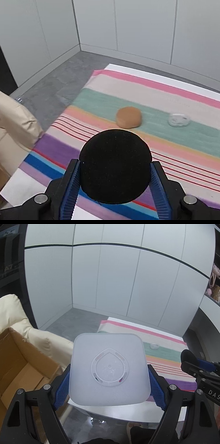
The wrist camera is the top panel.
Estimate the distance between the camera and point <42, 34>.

1.273 metres.

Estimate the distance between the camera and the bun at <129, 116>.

0.441 metres.

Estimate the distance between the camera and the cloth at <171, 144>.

0.393 metres.

